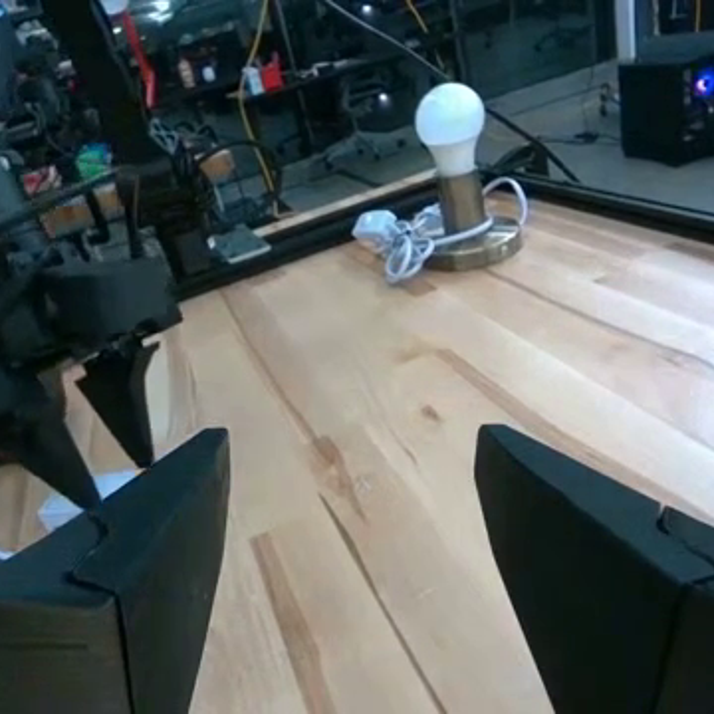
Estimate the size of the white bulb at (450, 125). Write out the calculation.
Physical span ≈ 8.0 cm
Edges: (450, 84), (450, 175)
Apparent span = 175 - 84 = 91 px
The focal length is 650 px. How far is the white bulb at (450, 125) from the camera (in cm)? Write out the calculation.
Depth = focal length * physical span / apparent span = 650 * 8.0 / 91 = 57.1 cm
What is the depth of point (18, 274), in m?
0.338
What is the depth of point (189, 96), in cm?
382.0
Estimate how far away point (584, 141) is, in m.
3.850
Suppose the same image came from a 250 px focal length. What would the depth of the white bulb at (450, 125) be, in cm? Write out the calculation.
Depth = focal length * physical span / apparent span = 250 * 8.0 / 91 = 22.0 cm
